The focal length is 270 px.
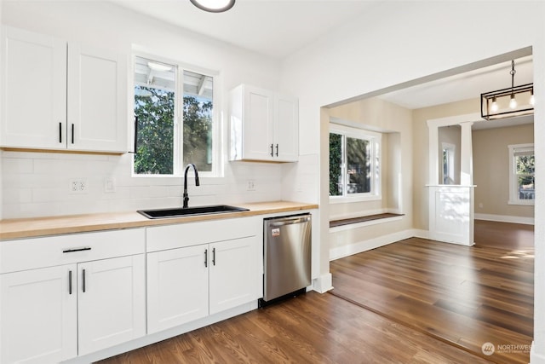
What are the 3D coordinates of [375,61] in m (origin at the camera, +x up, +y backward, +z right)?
(1.10, -2.47, 0.94)

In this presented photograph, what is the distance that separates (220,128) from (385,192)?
13.0ft

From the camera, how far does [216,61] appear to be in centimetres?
301

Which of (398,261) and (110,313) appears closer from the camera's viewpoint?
(110,313)

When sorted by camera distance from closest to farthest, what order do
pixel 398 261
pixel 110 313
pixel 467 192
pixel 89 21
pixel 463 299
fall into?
pixel 110 313 < pixel 89 21 < pixel 463 299 < pixel 398 261 < pixel 467 192

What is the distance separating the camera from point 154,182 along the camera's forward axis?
8.54 ft

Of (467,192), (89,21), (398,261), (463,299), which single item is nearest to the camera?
(89,21)

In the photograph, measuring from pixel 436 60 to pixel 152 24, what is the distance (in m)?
2.53

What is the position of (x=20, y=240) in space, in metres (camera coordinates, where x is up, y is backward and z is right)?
(-0.34, -1.55, -1.44)

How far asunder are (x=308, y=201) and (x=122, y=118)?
2.02 metres

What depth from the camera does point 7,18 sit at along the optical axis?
2008 millimetres

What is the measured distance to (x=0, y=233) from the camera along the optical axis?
1.49 meters

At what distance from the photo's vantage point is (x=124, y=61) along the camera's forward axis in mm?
2164

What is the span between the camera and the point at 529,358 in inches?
72.6

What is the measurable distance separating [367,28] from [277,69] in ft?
4.20

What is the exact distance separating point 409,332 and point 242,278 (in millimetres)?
1441

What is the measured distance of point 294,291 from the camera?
2836 mm

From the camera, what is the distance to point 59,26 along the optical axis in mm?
2176

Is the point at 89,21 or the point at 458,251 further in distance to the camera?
the point at 458,251

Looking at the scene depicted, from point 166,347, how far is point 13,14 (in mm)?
2732

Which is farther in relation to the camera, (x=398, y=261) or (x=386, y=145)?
(x=386, y=145)

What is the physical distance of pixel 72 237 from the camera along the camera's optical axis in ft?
5.54

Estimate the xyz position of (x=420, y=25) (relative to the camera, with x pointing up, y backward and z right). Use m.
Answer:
(1.25, -2.14, 1.17)
